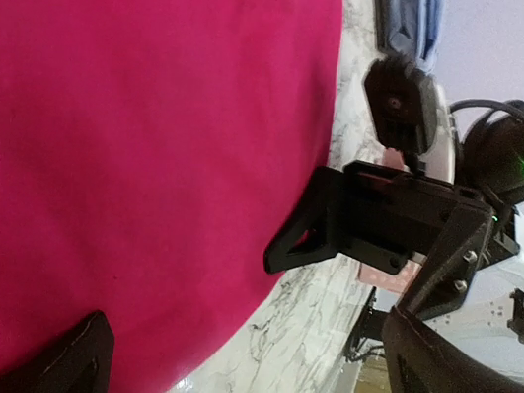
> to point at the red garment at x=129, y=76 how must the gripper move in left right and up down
left 3.5 cm; up 7.2 cm
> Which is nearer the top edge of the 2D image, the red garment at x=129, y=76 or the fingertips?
the red garment at x=129, y=76
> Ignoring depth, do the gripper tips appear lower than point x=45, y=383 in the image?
no
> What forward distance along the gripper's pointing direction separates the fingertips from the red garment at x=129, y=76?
3.2 cm
